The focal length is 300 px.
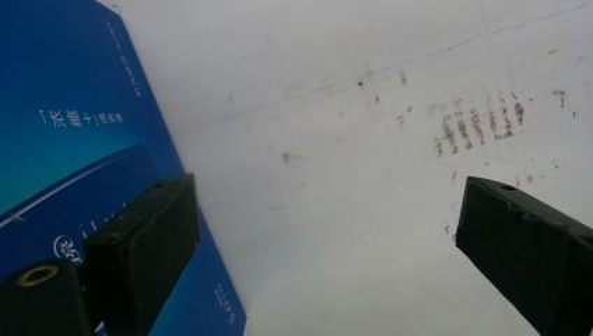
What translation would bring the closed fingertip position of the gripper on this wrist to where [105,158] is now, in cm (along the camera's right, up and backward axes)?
(-9.5, 1.2, -2.1)

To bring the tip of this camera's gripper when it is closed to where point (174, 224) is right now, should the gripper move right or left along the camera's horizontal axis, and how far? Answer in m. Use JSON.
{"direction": "left", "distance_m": 0.042}

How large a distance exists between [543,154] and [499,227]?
21.7cm

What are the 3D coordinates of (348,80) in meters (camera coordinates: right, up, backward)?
(0.038, 0.064, -0.220)

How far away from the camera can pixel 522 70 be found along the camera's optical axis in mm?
224

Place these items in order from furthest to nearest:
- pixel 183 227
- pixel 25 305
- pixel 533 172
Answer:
1. pixel 533 172
2. pixel 183 227
3. pixel 25 305

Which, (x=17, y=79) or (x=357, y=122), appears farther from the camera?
(x=357, y=122)

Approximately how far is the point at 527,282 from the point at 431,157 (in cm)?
17.7

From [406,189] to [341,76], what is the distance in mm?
101

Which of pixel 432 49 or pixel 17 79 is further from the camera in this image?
pixel 432 49

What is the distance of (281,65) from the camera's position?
21.6cm

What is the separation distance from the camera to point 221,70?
0.707ft

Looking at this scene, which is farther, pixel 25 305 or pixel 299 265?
pixel 299 265

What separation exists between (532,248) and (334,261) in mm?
192

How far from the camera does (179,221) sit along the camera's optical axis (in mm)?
85

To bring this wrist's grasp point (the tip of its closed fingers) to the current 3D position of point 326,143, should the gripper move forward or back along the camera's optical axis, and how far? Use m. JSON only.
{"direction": "forward", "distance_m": 0.115}

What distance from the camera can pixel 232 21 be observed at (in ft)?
0.688

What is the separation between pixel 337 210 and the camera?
0.786 feet

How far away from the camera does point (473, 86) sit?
225mm

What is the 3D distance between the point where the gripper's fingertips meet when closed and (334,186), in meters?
0.124

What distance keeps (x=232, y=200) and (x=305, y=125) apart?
0.080 meters

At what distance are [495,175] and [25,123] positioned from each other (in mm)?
285

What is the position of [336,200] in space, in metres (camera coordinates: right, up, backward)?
(0.031, -0.026, -0.238)

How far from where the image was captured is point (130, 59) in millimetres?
195

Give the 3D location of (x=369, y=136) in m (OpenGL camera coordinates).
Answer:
(0.055, 0.024, -0.229)

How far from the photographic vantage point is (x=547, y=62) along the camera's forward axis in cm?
22.3

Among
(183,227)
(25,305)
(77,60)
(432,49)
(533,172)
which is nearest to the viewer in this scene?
(25,305)
